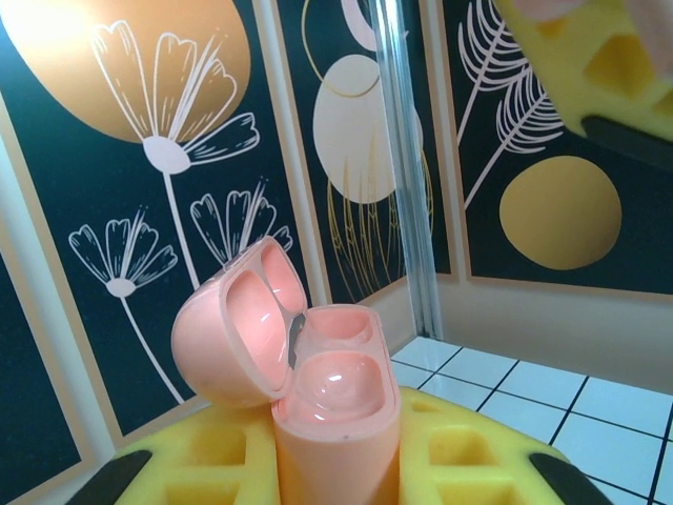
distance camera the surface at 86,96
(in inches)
16.7
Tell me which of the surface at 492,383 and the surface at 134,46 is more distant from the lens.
surface at 492,383
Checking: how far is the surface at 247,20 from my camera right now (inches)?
21.7
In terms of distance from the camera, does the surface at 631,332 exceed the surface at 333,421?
Yes.
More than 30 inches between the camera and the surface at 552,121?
No.
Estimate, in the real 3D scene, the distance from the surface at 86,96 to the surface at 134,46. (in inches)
3.2
